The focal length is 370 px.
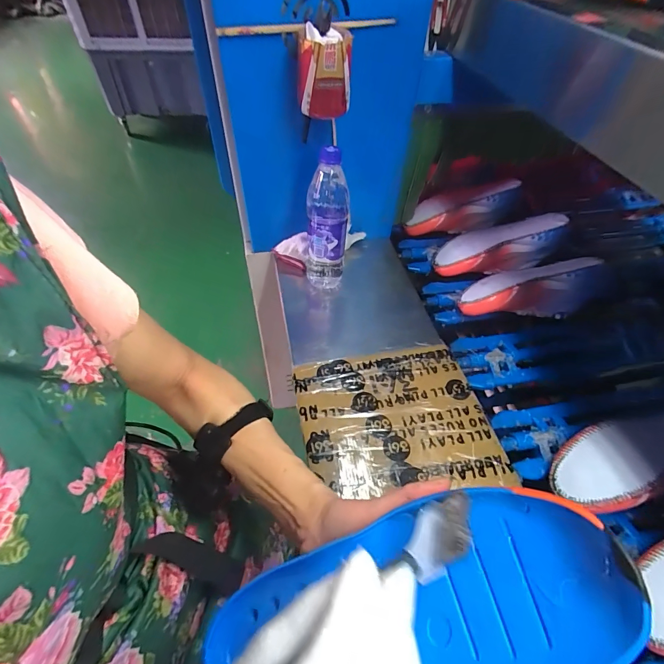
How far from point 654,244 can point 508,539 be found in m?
0.94

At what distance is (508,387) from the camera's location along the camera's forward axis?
0.58m

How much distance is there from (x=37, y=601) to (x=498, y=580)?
25.0cm

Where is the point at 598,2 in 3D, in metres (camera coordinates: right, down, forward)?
(0.300, -0.371, 0.419)

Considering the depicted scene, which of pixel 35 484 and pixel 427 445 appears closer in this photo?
pixel 35 484

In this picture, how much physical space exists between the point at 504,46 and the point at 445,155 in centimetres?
19.9

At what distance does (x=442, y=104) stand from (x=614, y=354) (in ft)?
1.61

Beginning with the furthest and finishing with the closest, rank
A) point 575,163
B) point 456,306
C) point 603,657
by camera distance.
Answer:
1. point 575,163
2. point 456,306
3. point 603,657

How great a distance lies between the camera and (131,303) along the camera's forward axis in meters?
0.26

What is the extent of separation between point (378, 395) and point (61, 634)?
385mm

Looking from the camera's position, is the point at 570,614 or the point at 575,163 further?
the point at 575,163

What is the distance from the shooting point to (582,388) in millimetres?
591

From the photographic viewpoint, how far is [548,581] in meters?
0.20

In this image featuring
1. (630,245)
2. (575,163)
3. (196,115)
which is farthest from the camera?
(196,115)

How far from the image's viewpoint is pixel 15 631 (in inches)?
7.15

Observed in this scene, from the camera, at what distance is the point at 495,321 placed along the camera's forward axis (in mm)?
650

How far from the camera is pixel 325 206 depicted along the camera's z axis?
1.886 feet

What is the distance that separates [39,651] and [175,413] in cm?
21.5

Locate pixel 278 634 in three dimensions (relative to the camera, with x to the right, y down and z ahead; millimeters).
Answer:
(-28, 160, 196)

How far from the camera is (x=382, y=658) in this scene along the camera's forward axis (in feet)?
0.58

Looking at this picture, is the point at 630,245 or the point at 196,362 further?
the point at 630,245

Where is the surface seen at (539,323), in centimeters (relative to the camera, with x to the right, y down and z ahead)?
(35.7, -1.5, 63.9)

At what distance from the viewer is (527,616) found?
0.20 metres
